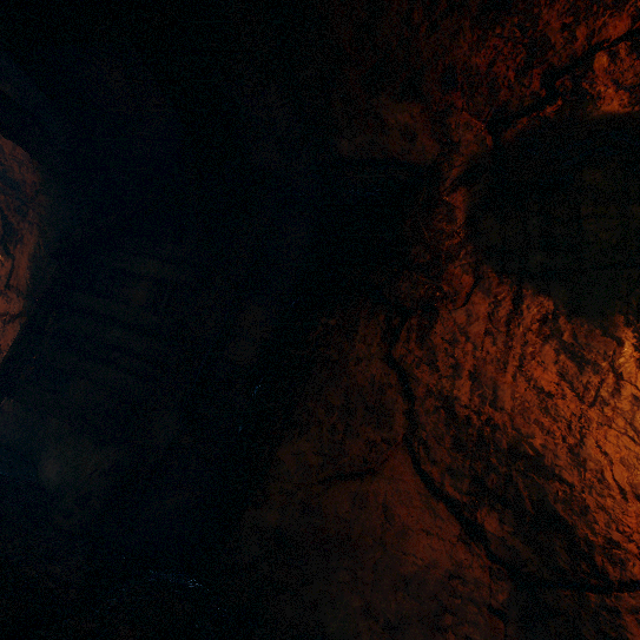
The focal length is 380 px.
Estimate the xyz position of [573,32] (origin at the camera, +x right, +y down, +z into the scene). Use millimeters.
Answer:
(1632, -1849, 2601)

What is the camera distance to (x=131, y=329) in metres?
5.01

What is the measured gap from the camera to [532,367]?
11.6ft

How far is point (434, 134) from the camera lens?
362cm

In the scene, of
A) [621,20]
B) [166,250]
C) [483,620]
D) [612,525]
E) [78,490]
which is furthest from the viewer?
[166,250]

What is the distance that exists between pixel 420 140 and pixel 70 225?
537 cm

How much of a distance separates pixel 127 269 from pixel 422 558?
4823mm

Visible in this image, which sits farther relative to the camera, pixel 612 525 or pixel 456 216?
pixel 456 216

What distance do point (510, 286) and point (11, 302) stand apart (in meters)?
7.25

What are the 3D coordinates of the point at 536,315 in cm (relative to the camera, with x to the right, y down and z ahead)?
(209, -3, 374)

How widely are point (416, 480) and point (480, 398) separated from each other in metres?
0.98

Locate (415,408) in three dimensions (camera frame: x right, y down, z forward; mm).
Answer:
(936, 878, 3717)

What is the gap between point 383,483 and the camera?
141 inches

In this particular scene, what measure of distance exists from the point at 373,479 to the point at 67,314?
4.85m

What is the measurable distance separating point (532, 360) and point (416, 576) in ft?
7.28

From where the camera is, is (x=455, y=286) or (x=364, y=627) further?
(x=455, y=286)

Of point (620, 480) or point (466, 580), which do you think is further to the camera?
point (466, 580)

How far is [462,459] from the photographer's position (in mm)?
3485

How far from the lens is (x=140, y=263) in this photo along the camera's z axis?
501 centimetres

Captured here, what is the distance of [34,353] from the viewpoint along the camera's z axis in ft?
17.6

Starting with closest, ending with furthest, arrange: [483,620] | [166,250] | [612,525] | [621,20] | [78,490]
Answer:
[621,20], [612,525], [483,620], [78,490], [166,250]

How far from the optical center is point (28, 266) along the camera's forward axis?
18.6 feet

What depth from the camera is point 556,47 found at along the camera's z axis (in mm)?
2708
